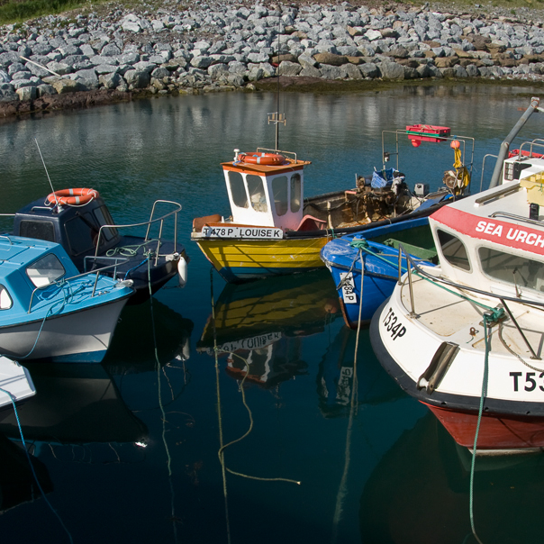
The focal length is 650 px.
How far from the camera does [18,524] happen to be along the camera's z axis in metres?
8.38

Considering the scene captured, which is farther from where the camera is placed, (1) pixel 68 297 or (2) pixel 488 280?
(1) pixel 68 297

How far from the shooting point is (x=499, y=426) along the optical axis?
28.4ft

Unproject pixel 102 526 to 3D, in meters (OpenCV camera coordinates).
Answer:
(-2.13, 3.20, 8.21)

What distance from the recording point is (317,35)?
45.9 m

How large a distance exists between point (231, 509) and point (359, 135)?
2441 cm

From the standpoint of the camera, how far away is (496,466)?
914 cm

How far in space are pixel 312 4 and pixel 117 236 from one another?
139 feet

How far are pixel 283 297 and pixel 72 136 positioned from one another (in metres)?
20.1

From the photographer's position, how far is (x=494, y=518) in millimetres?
8411

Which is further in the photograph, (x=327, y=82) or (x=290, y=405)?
(x=327, y=82)

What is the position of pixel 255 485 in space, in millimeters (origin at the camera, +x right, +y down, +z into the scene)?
(-225, 2878, 8819)

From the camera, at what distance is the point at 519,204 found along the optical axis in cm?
1021

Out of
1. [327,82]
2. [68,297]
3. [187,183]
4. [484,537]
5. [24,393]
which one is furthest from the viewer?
[327,82]

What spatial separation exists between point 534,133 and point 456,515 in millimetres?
26800

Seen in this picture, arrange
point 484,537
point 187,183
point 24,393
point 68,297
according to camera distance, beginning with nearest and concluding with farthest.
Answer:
1. point 484,537
2. point 24,393
3. point 68,297
4. point 187,183

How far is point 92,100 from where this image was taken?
37.5 metres

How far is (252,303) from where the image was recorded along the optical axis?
14.6m

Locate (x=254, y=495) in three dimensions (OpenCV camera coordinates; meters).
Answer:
(-0.23, 2.96, 8.62)

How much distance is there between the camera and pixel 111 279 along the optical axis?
39.4 ft

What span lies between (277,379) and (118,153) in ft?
62.4

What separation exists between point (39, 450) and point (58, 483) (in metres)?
0.93
